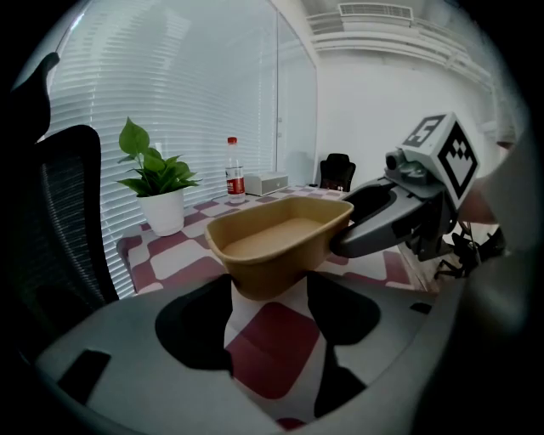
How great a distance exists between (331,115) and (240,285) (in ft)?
7.298

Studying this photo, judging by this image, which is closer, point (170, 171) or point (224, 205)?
point (170, 171)

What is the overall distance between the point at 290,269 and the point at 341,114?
2.210 m

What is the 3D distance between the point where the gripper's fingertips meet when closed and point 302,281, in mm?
66

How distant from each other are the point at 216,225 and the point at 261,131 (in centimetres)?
73.9

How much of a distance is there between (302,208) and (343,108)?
6.976 ft

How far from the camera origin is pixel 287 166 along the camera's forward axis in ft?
3.340

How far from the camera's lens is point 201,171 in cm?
45.8

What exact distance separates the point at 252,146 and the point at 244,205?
41.3cm

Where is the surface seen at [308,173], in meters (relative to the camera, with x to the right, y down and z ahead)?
(0.493, -0.526, 1.553)

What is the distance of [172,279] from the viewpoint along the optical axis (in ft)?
0.462

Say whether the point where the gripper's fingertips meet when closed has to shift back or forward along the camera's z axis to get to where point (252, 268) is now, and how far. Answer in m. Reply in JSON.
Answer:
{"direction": "back", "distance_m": 0.035}

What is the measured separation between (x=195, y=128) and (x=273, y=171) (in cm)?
57.6

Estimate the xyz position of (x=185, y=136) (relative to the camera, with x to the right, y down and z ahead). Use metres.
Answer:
(-0.302, -0.281, 0.366)

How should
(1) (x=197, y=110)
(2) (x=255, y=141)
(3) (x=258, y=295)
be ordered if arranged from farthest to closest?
(2) (x=255, y=141), (1) (x=197, y=110), (3) (x=258, y=295)

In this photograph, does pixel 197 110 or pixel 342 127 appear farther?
pixel 342 127

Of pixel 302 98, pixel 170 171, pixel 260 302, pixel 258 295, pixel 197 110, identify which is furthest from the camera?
pixel 302 98

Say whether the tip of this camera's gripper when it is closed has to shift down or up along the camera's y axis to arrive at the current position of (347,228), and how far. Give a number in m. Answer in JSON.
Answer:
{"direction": "up", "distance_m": 0.039}

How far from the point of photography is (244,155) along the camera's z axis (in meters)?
0.630

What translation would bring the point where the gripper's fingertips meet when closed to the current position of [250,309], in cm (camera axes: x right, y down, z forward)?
(-2.9, 4.8, 0.8)

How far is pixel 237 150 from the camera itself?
401 mm

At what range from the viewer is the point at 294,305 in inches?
4.83

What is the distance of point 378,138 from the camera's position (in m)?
1.290

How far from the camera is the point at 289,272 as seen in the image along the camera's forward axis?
9.0 cm

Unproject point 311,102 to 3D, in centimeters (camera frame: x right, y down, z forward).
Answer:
(48.6, -133.0, 118.1)

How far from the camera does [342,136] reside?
1522mm

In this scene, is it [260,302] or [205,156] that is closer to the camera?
[260,302]
